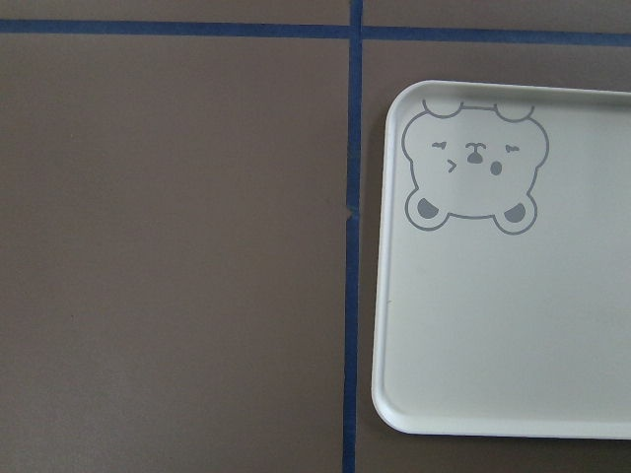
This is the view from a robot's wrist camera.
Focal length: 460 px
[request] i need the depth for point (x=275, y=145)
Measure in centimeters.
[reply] about 35.1 cm
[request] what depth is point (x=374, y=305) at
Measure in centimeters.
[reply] about 35.7 cm
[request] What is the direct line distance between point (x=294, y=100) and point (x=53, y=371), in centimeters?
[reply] about 28.2 cm
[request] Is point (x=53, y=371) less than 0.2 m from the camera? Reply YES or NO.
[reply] NO
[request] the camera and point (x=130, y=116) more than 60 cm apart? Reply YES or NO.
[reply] NO
